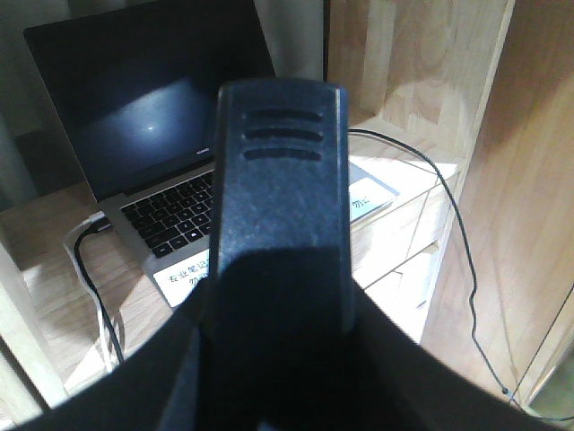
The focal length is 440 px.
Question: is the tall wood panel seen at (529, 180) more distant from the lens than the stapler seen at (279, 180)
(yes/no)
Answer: Yes

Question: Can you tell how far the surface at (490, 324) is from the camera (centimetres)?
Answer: Approx. 82.6 cm

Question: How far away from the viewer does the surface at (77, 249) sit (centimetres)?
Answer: Approx. 51.0 cm

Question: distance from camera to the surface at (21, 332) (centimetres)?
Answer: Approx. 33.3 cm

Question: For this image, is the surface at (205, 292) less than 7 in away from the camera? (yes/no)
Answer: Yes

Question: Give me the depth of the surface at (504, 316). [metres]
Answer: Approx. 0.794 m

